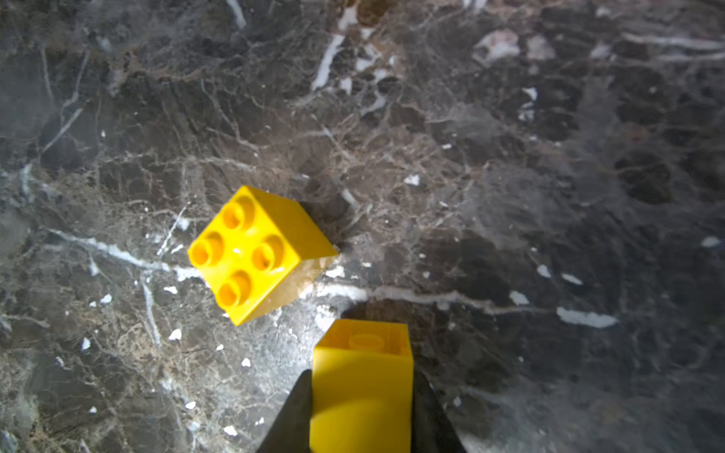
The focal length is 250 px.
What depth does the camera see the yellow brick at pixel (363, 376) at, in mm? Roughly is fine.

About 78mm

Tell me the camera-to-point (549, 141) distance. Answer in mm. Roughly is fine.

About 97mm

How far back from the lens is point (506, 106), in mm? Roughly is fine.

About 101mm

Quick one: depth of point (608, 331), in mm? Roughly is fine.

About 91mm

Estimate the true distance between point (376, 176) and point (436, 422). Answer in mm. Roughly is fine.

About 84mm

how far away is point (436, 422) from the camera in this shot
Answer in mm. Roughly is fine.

About 67mm

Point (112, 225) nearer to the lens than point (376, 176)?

No

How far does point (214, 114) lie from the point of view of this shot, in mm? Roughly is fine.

About 135mm

